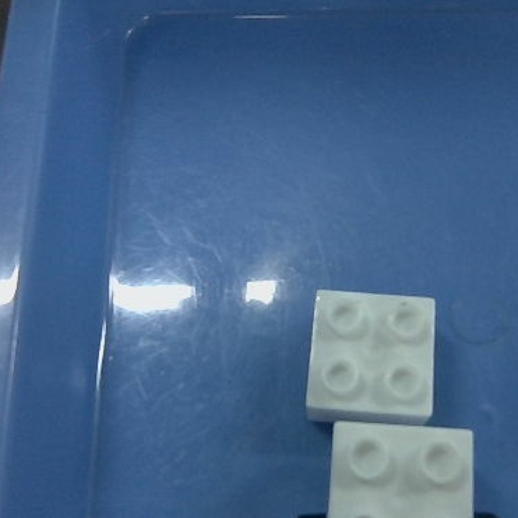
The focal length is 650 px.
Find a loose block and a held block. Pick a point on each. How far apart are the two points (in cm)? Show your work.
Loose block: at (372, 358), depth ≈ 16.6 cm
Held block: at (401, 501), depth ≈ 14.3 cm
Difference in the image plane ≈ 3.1 cm
Depth difference = 16.6 - 14.3 = 2.3 cm
Straight-line distance = sqrt(difference in the image plane^2 + depth difference^2) = sqrt(3.1^2 + 2.3^2) = 3.9 cm
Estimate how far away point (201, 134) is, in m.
0.209
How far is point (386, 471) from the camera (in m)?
0.145
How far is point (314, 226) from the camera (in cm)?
19.9
